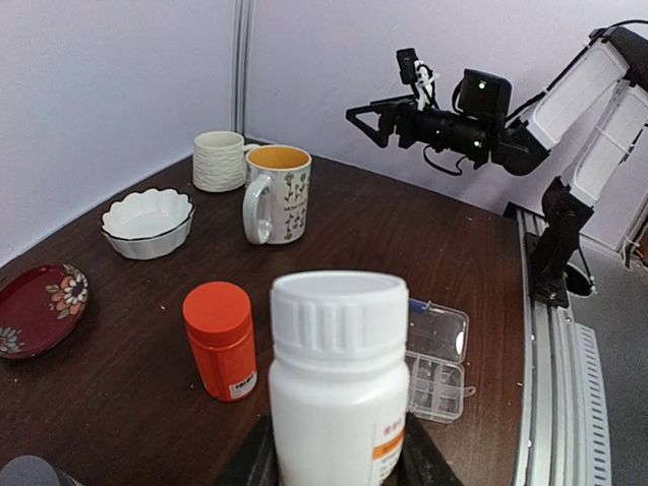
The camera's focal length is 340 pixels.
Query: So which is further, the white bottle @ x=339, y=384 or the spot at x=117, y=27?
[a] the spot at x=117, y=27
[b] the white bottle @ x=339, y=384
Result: a
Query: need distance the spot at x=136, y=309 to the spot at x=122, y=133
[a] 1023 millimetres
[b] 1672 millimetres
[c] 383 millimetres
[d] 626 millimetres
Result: c
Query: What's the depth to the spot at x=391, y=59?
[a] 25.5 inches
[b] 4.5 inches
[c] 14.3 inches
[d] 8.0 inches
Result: a
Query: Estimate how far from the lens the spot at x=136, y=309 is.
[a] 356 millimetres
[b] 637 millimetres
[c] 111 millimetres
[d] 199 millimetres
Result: a
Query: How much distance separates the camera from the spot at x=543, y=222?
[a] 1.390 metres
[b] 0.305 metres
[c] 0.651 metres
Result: c
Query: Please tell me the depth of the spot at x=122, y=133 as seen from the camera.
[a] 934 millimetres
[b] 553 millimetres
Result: b
